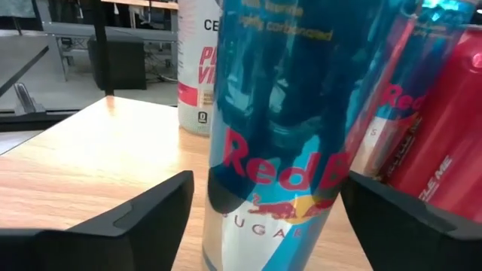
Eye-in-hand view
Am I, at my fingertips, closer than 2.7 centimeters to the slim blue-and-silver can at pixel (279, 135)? No.
